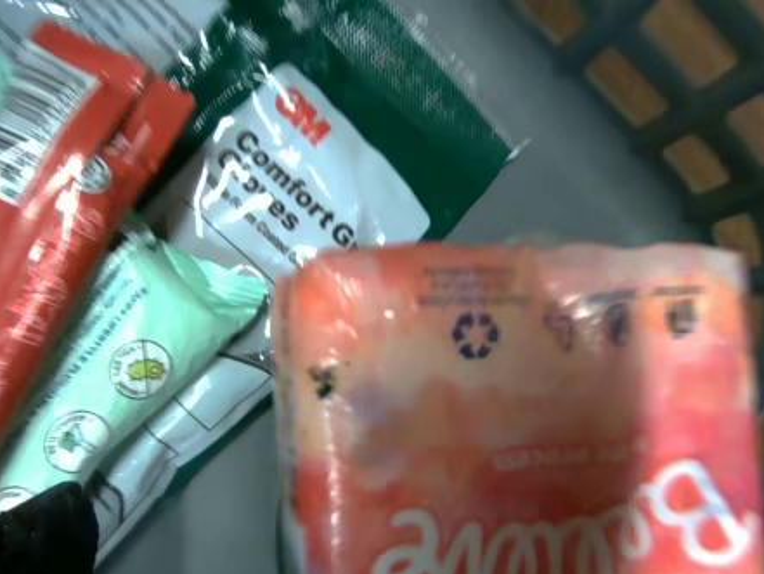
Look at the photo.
Rotate the picture so its left edge becomes the top. Is the orange-pink packet near 527,488 now below or above the barcode? below
If the camera turned away from the barcode by mistake, from which edge of the view would the barcode leave, right or left? left
Dragging both straight at the camera, does the barcode reach it before the orange-pink packet near 527,488? no
